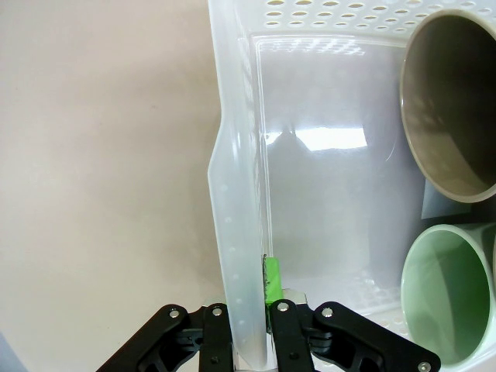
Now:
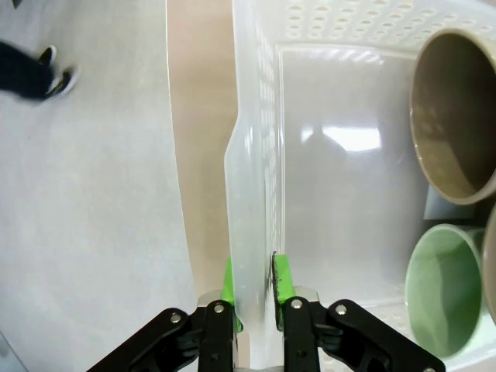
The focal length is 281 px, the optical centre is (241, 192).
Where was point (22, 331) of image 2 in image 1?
out of view
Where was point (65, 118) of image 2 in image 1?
out of view
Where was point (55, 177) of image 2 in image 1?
out of view
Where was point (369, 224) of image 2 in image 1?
[15, 274]
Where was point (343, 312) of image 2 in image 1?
on the gripper
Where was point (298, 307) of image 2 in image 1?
on the gripper
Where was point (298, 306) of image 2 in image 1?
on the gripper
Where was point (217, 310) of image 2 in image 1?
on the gripper
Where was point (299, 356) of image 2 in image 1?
on the gripper
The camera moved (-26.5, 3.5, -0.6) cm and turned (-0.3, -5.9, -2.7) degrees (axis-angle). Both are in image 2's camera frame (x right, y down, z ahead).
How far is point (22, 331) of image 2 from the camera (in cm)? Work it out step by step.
In image 1: out of view, so can't triangulate
Depth by eye: about 108.0 cm
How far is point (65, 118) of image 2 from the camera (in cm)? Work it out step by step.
In image 1: out of view, so can't triangulate
Depth by eye: about 78.8 cm
